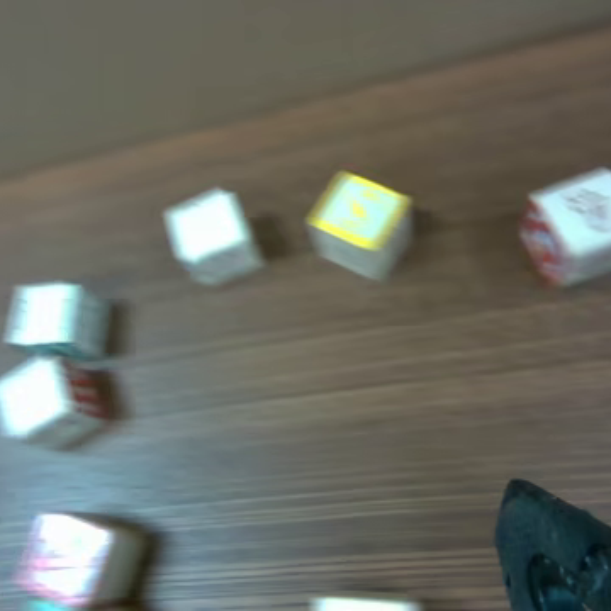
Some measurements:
Q: Which side of the whitish block at (589, 229), right or left from the camera's view, is farther from the whitish cube at (358, 219) for a hand to reach in?
A: right
Q: To have a horizontal scan of the image reach the whitish block at (589, 229) before the whitish cube at (358, 219), should it begin at the left or right edge?
A: right
